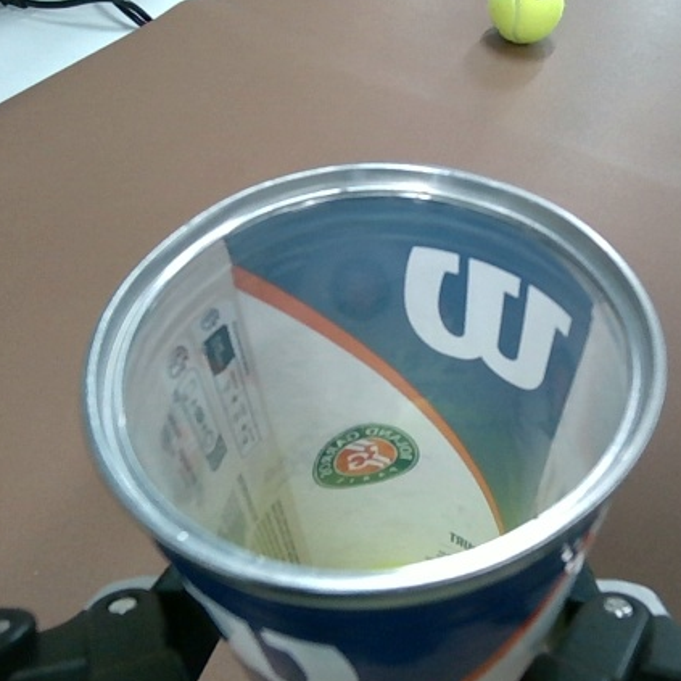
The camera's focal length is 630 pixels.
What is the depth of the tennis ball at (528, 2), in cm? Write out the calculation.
True size ≈ 6.7 cm
Edges: (488, 2), (564, 2)
Size in pixels = 564 - 488 = 76 px
Distance from the camera = focal length * true size / size in pixels = 630 * 6.7 / 76 = 55.5 cm
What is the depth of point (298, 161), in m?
0.434
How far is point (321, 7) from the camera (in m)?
0.587
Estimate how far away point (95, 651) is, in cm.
9.7
